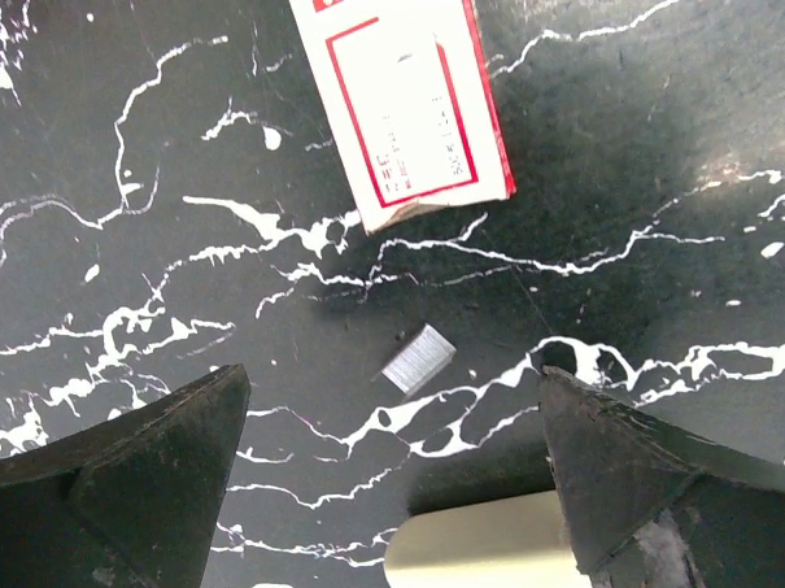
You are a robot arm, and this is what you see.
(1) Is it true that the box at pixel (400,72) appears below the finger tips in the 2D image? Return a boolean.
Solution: False
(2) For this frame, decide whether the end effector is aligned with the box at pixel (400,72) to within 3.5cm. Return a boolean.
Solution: False
